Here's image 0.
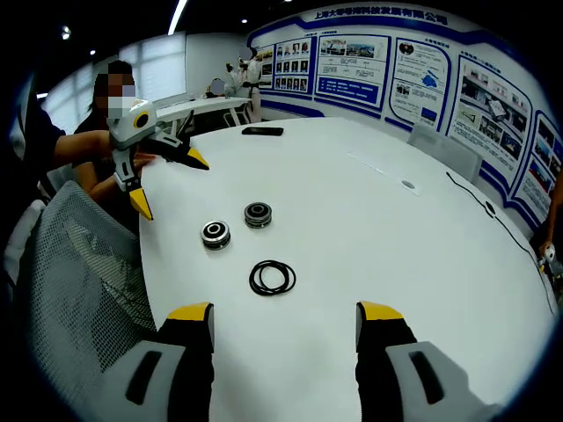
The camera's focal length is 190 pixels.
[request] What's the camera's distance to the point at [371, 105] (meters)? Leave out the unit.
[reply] 1.80
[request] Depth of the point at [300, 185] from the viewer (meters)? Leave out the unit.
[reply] 0.38
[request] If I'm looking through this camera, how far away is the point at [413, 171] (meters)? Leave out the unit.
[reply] 0.52
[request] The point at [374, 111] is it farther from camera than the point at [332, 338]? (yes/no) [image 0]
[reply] Yes
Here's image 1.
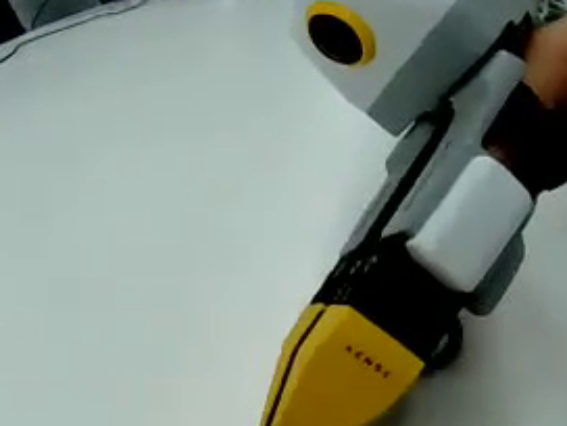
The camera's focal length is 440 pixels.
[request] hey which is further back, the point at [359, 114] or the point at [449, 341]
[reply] point at [359, 114]
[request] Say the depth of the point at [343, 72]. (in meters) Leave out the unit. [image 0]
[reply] 1.80
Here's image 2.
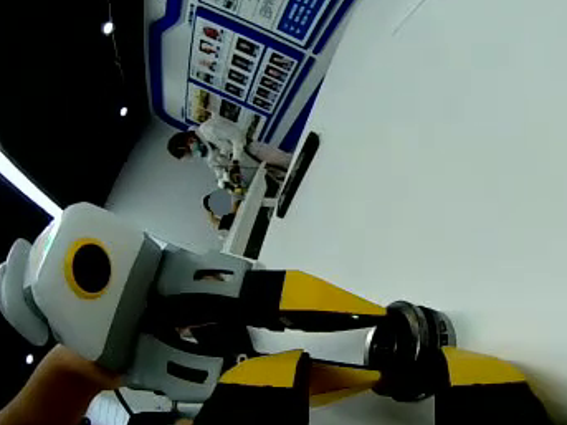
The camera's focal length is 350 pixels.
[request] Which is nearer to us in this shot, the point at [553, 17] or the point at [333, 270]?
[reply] point at [553, 17]
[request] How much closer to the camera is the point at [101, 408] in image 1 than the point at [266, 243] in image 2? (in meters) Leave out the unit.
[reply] 0.56
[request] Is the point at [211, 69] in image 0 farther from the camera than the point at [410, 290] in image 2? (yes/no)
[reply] Yes
